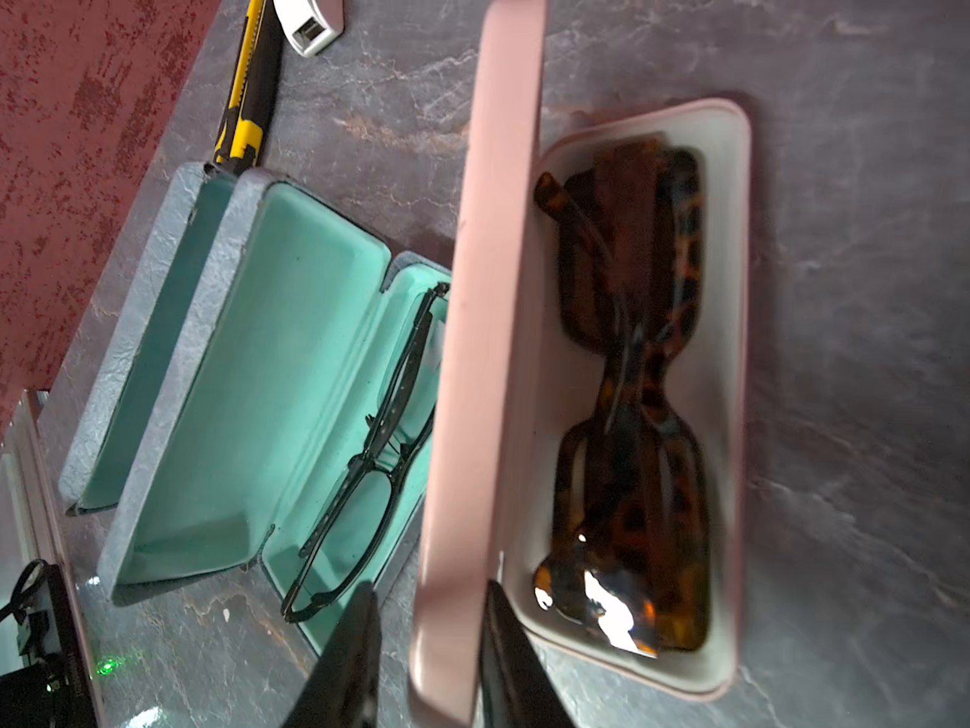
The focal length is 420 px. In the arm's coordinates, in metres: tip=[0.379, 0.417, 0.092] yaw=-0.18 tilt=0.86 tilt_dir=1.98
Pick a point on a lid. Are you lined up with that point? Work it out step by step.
Lid: at (505, 108)
Going straight down, the gripper lands at: (427, 610)
Error right in the picture ≈ 0.026 m
Error up in the picture ≈ 0.105 m
Picture right, in the arm's axes = (cos(yaw), sin(yaw)) = (cos(-0.18), sin(-0.18)) = (0.984, -0.179)
Picture up, in the arm's axes = (-sin(yaw), cos(yaw)) = (0.179, 0.984)
Move = error right × picture right + error up × picture up = 0.026 × (0.984, -0.179) + 0.105 × (0.179, 0.984) = (0.044, 0.099) m
Goal = tip + move = (0.379, 0.417) + (0.044, 0.099) = (0.423, 0.516) m
Distance to move = √(0.044² + 0.099²) = 0.108 m
Lined up (within 0.02 m)? 0.108 ≥ 0.02, so no
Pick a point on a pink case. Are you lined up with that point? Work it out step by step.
Pink case: at (493, 445)
Going straight down, the gripper lands at: (427, 610)
Error right in the picture ≈ 0.018 m
Error up in the picture ≈ 0.034 m
Picture right, in the arm's axes = (cos(yaw), sin(yaw)) = (cos(-0.18), sin(-0.18)) = (0.984, -0.179)
Picture up, in the arm's axes = (-sin(yaw), cos(yaw)) = (0.179, 0.984)
Move = error right × picture right + error up × picture up = 0.018 × (0.984, -0.179) + 0.034 × (0.179, 0.984) = (0.024, 0.030) m
Goal = tip + move = (0.379, 0.417) + (0.024, 0.030) = (0.403, 0.447) m
Distance to move = √(0.024² + 0.030²) = 0.038 m
Lined up (within 0.02 m)? 0.038 ≥ 0.02, so no
